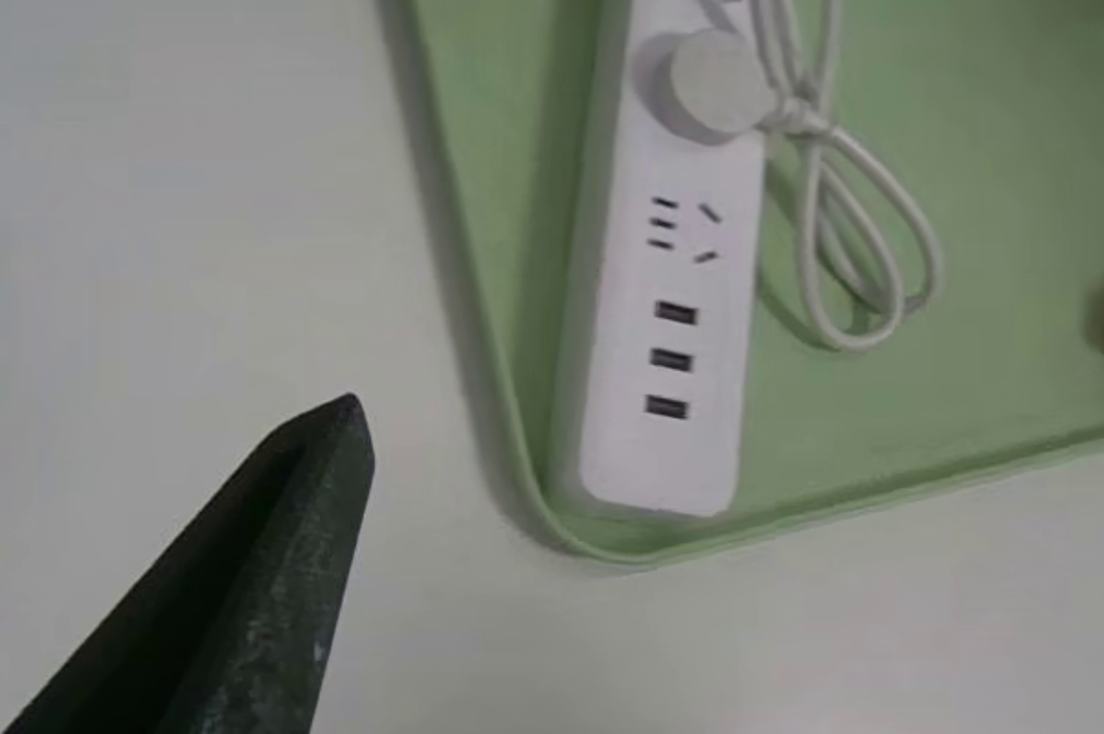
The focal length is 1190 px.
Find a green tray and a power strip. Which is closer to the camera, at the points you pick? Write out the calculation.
Green tray: at (1088, 127), depth: about 47.3 cm
Power strip: at (664, 261), depth: about 35.0 cm
Depths: 35.0 < 47.3
Closer to the camera: power strip
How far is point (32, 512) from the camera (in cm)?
29.9
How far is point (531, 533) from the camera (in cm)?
35.5
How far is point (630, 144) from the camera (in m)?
0.351
